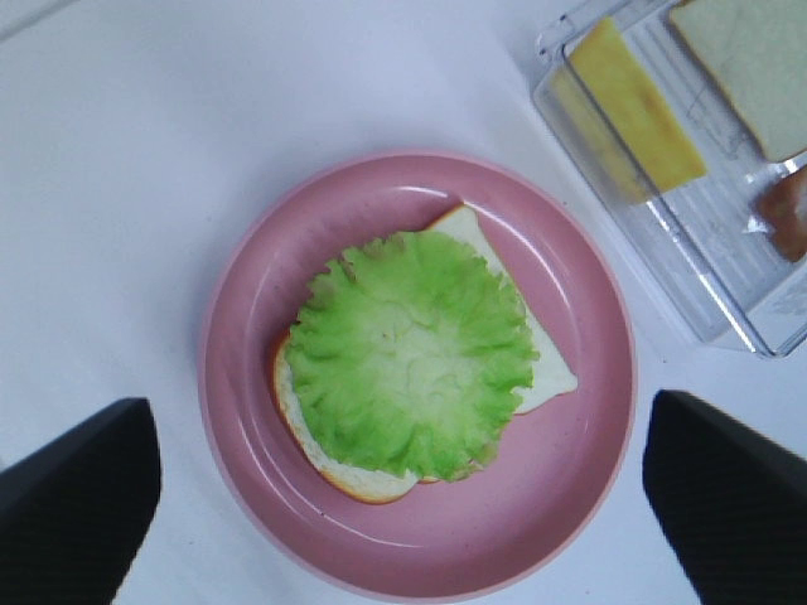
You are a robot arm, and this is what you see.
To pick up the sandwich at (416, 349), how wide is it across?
The sandwich at (416, 349) has a width of 12.8 cm.
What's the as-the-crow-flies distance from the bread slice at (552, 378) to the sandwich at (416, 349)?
Going straight from the bread slice at (552, 378) to the sandwich at (416, 349) covers 7.1 cm.
